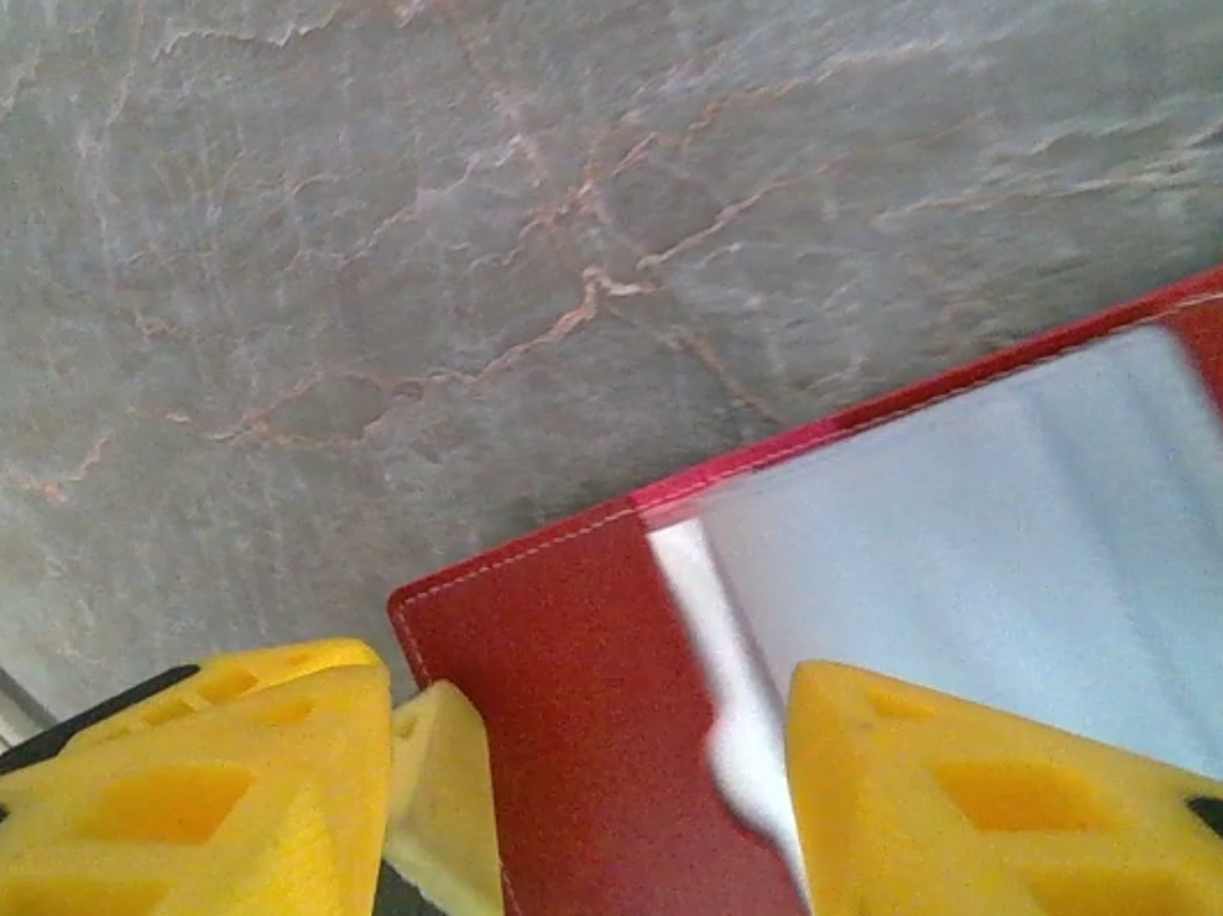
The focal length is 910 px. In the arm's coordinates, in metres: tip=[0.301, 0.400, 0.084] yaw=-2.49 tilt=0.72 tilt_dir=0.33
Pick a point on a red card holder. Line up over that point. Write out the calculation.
Red card holder: pixel (557, 626)
Where the gripper would land: (829, 527)
Gap right in the picture: about -0.048 m
Gap up in the picture: about -0.030 m
Picture right, in the arm's axes = (cos(yaw), sin(yaw)) = (cos(-2.49), sin(-2.49)) = (-0.795, -0.606)
Picture up, in the arm's axes = (-sin(yaw), cos(yaw)) = (0.606, -0.795)
Move = gap right * picture right + gap up * picture up = -0.048 * (-0.795, -0.606) + (-0.030) * (0.606, -0.795) = (0.020, 0.053) m
Target = tip + move = (0.301, 0.400) + (0.020, 0.053) = (0.321, 0.453) m
Length of the move = sqrt(0.020^2 + 0.053^2) = 0.057 m
Lined up before moving (within 0.02 m)? 0.057 >= 0.02, so no
